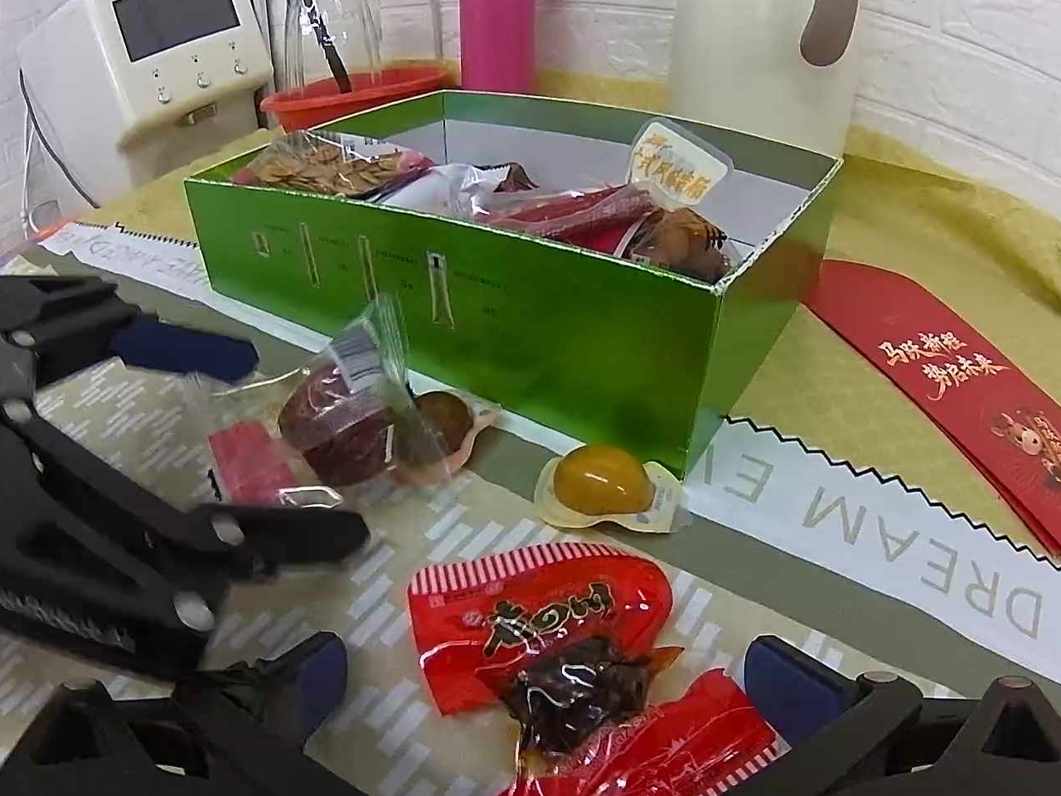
[request] Suppose the photo is turned upside down. Does the round yellow sweet seen at [598, 480] end up nearer the bottom than the red snack packet seen at [488, 615]?
[reply] Yes.
[request] Viewed upside down, would the round yellow sweet seen at [598, 480] look higher in the photo than the red snack packet seen at [488, 615]?
[reply] No.
